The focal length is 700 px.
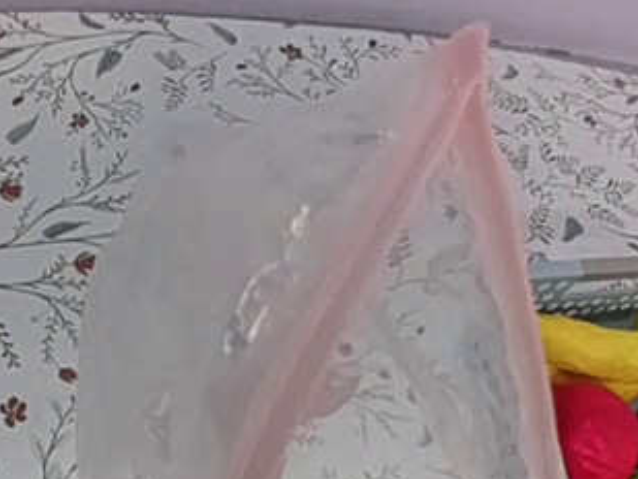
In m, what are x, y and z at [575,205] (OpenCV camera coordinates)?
(0.222, -0.032, 0.585)

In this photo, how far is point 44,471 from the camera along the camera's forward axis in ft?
1.16

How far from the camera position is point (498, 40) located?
0.68m

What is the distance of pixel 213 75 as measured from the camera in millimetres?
529

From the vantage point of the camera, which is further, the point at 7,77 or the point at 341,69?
the point at 341,69

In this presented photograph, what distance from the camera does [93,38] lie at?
514mm

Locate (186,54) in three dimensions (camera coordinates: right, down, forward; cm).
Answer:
(-10.0, -14.6, 53.2)

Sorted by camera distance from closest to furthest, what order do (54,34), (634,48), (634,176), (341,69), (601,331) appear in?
(601,331), (54,34), (341,69), (634,176), (634,48)

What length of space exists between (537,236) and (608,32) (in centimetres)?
29.9

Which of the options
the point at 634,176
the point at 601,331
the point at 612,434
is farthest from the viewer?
the point at 634,176

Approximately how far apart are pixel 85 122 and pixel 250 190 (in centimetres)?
12.7

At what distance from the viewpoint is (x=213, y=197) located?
0.47 meters

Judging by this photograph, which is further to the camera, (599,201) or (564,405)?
(599,201)

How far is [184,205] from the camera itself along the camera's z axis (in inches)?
18.11

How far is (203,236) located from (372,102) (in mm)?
192

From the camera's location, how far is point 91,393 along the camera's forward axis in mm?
384

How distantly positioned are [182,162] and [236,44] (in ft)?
0.43

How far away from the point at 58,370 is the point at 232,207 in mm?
160

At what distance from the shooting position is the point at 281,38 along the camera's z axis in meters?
0.57

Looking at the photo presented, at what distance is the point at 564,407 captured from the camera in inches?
16.17

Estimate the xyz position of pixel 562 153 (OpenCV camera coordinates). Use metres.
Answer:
(0.221, -0.079, 0.612)

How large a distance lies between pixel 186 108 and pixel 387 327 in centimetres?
21.3
